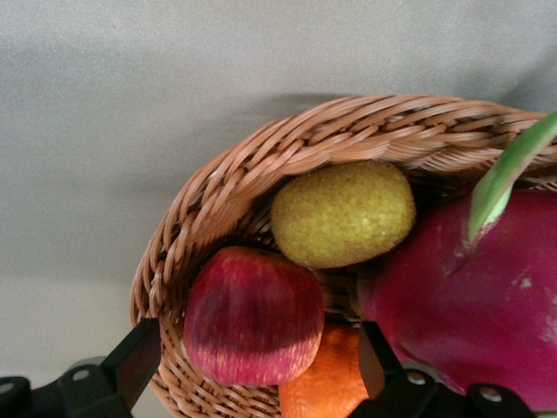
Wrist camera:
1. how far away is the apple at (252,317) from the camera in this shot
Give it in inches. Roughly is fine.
Depth: 6 inches.
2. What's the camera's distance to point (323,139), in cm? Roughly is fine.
It's about 13 centimeters away.
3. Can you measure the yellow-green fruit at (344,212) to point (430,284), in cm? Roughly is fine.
The distance is about 4 centimeters.
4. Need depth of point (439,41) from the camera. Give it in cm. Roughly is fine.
About 17 centimeters.
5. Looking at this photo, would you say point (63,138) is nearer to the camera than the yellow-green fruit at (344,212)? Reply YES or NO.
NO
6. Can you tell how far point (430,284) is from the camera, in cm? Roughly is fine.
Somewhere near 13 centimeters.
